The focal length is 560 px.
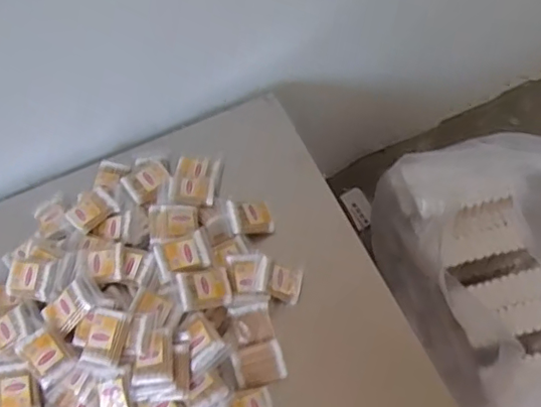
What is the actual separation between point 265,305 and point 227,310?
0.189 ft

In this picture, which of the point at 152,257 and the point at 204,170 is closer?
the point at 152,257

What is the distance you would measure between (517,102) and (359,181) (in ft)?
1.818

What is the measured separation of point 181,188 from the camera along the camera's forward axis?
91.2cm

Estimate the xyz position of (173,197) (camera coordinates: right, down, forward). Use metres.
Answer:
(-0.159, -0.004, 0.904)

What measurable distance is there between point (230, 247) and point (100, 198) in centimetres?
23.0

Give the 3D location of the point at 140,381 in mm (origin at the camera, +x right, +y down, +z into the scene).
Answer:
(-179, 245, 742)

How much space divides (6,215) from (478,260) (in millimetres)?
858

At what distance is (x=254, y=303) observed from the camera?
814 millimetres

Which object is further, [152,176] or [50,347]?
[152,176]

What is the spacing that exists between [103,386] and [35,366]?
102mm

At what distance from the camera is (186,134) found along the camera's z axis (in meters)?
1.016

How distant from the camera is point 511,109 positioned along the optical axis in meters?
1.645

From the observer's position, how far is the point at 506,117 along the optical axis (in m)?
1.626

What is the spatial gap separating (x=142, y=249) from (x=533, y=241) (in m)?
0.704

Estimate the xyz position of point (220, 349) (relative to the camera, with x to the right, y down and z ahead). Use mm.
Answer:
(-71, 204, 759)

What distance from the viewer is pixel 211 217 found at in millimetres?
890

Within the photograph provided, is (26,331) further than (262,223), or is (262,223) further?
(262,223)

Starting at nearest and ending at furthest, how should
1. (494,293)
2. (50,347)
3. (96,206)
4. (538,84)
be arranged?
(50,347)
(96,206)
(494,293)
(538,84)

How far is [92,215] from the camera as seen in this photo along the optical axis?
882 mm

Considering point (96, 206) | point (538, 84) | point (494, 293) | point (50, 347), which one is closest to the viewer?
point (50, 347)

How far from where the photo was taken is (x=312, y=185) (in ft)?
3.113

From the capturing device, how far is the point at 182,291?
31.20 inches
